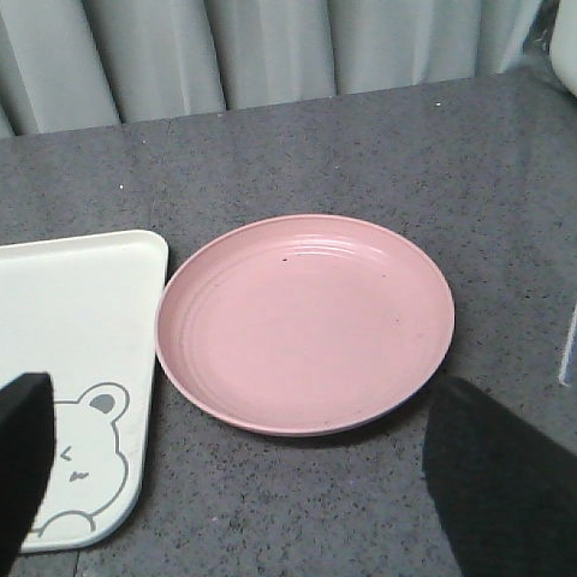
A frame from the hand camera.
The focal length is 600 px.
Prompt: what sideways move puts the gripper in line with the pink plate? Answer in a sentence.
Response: Centering the tool tip on the pink plate calls for a sideways translation of 0.043 m to the right.

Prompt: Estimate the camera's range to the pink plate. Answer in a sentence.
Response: The pink plate has a depth from the camera of 0.420 m.

